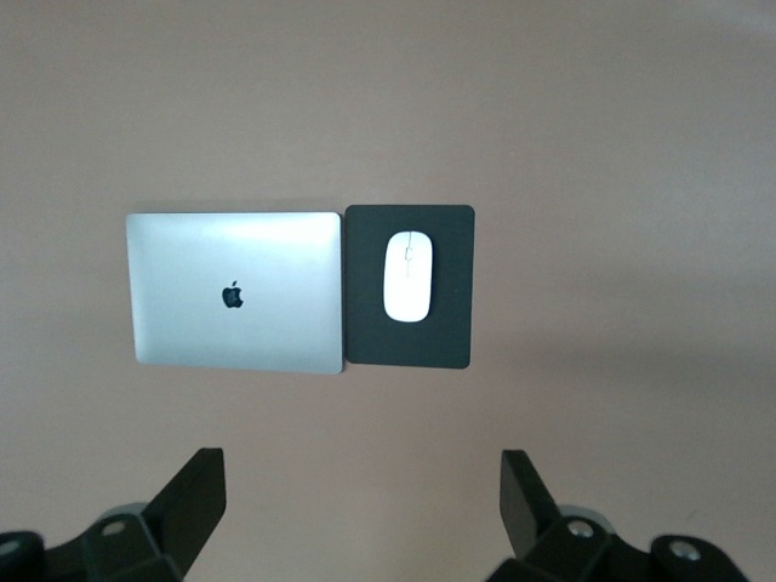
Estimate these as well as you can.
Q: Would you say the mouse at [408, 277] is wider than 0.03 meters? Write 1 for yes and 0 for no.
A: 1
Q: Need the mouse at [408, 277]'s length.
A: 11.4 centimeters
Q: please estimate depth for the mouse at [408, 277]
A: 59.4 centimeters
